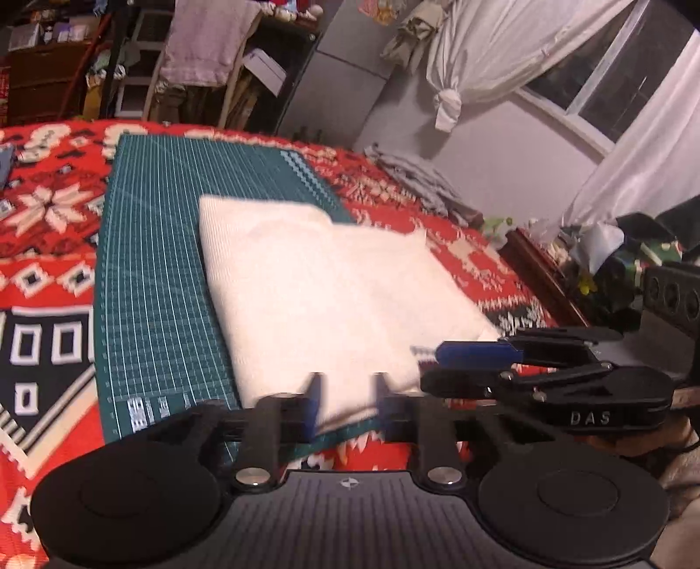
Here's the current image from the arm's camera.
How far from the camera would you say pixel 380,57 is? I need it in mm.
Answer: The depth is 1375 millimetres.
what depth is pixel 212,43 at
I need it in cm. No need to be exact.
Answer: Roughly 77 centimetres from the viewpoint.
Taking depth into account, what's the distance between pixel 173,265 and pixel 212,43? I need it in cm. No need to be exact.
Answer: approx 108 centimetres
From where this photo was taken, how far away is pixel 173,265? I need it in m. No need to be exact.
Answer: Roughly 0.23 metres from the viewpoint.
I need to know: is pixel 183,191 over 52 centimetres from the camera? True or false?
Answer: false
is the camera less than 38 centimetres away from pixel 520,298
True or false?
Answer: false
